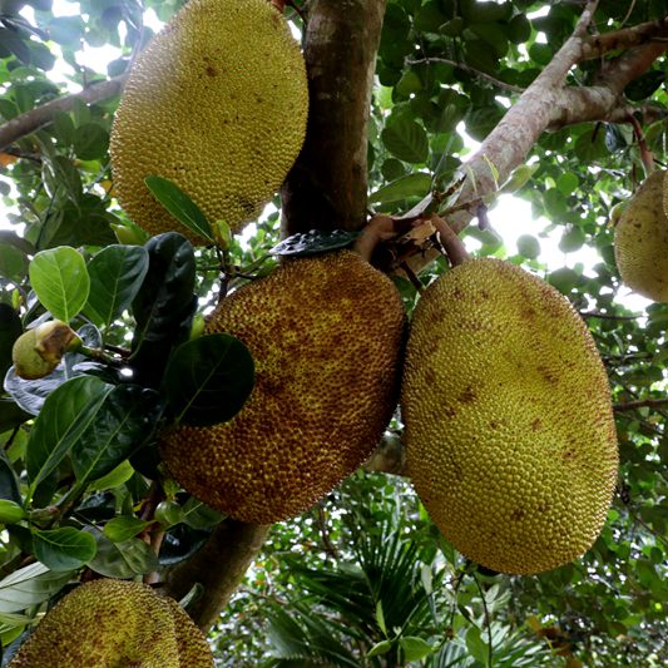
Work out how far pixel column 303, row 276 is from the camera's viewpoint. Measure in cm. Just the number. 82.8
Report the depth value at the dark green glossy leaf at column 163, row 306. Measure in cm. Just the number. 67.2
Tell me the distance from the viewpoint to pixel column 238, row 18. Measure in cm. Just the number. 88.6
